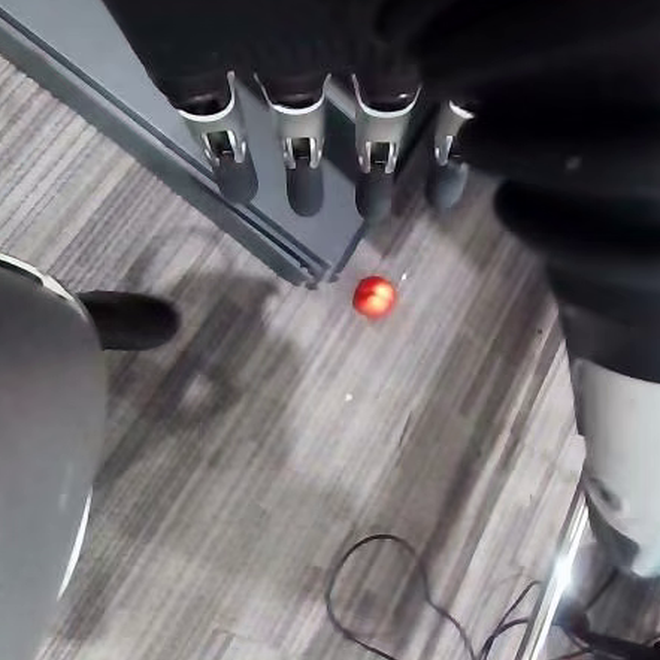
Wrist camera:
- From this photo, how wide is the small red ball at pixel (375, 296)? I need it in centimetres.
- Looks like 5.9 cm.
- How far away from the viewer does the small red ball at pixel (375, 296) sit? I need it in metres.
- 0.644 m from the camera.
